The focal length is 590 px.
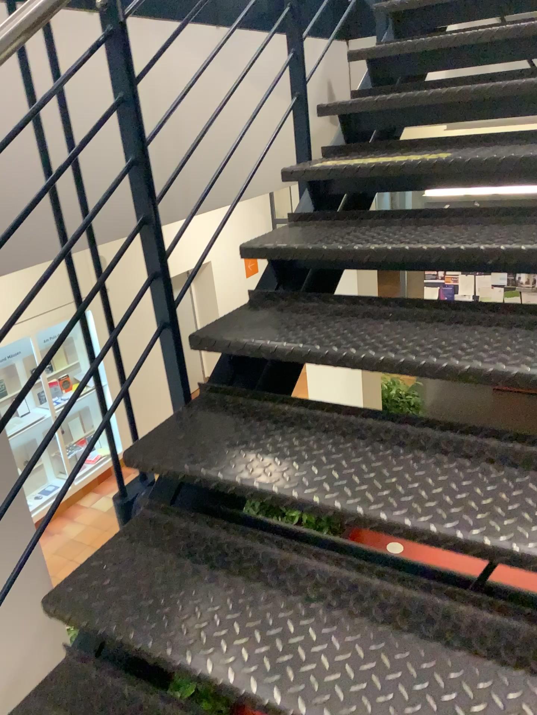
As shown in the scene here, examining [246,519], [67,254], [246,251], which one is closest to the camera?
[67,254]

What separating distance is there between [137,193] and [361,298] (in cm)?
65

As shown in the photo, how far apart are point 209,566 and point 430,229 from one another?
3.32 ft

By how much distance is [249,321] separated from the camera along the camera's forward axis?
61.5 inches

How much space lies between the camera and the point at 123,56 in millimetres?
1355

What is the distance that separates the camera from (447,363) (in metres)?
1.22

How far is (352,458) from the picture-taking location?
4.01ft

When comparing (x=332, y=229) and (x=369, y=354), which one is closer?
(x=369, y=354)

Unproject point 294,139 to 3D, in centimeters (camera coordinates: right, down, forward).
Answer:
(9, -75, 213)

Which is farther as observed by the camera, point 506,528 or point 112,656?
point 112,656

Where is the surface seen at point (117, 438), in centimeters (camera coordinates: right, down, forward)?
(-38, 23, 151)

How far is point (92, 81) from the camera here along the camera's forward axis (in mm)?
2527

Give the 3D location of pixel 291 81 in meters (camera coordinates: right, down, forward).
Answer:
(0.08, -0.95, 2.09)

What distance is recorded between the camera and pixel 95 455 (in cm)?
169

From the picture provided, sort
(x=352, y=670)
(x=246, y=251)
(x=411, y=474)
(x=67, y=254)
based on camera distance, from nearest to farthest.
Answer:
(x=352, y=670) → (x=411, y=474) → (x=67, y=254) → (x=246, y=251)

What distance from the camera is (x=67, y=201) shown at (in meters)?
2.29

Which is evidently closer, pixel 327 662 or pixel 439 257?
pixel 327 662

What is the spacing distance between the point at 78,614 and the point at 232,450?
0.44 meters

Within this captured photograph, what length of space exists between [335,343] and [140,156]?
0.63 m

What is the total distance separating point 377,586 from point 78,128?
80.8 inches

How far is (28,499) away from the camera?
2.02 m

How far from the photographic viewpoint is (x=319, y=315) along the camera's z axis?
1545 millimetres

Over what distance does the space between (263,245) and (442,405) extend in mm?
663
